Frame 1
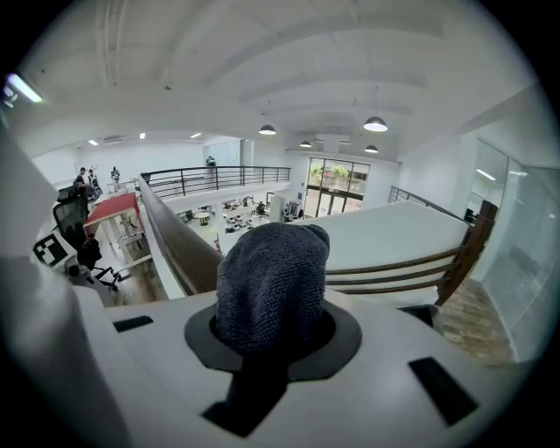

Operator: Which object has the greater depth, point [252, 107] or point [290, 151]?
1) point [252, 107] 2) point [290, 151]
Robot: 2)
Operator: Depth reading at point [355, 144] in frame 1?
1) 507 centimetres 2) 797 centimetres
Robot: 1)
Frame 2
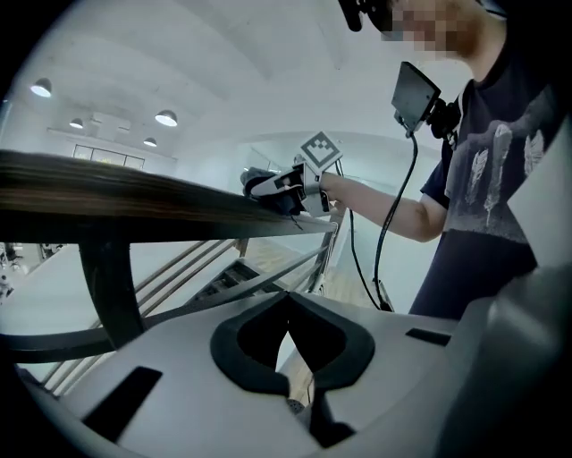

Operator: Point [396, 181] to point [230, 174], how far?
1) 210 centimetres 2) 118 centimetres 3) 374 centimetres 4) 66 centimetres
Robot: 3)
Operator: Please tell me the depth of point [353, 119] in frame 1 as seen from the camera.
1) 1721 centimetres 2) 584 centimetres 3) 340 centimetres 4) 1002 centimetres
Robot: 3)
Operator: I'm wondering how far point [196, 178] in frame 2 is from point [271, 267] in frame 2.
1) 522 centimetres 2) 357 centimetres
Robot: 2)
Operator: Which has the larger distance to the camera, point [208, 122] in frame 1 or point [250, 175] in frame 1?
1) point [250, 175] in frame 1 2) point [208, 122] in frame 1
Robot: 1)
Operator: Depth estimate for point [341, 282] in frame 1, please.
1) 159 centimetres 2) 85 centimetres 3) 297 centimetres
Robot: 1)
